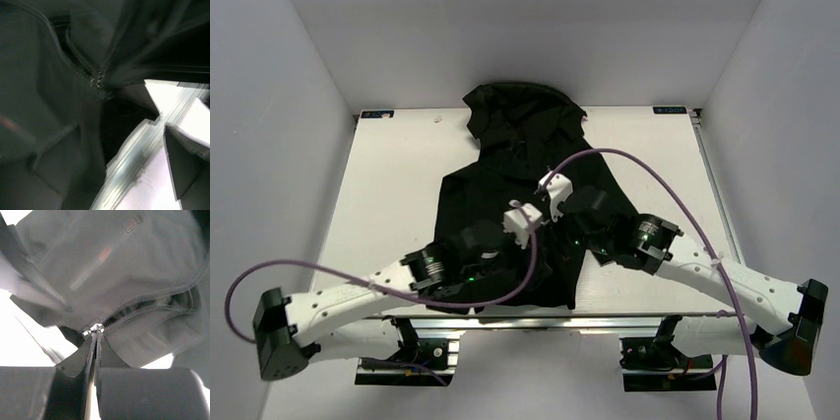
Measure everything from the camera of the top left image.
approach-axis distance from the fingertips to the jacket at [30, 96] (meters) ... 0.118
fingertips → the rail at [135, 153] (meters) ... 0.199
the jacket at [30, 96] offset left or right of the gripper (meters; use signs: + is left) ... 0.163
